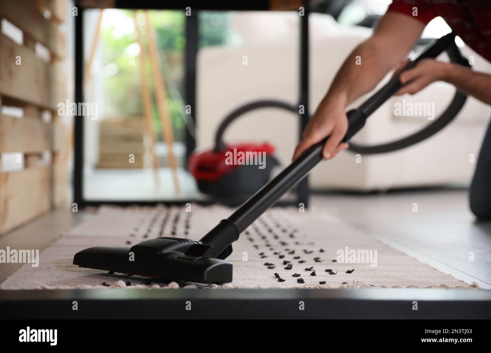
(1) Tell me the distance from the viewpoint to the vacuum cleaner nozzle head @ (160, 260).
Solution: I'd estimate 46.8 in.
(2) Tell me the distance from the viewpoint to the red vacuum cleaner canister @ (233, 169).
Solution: I'd estimate 98.5 in.
